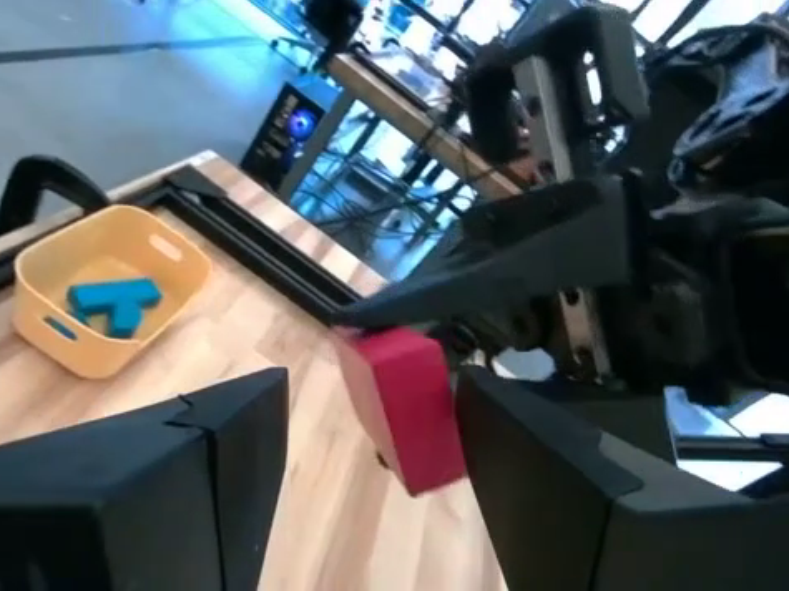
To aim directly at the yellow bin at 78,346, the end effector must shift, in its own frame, down.
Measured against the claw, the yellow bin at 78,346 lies left.
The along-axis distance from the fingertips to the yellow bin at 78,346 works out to 246 millimeters.
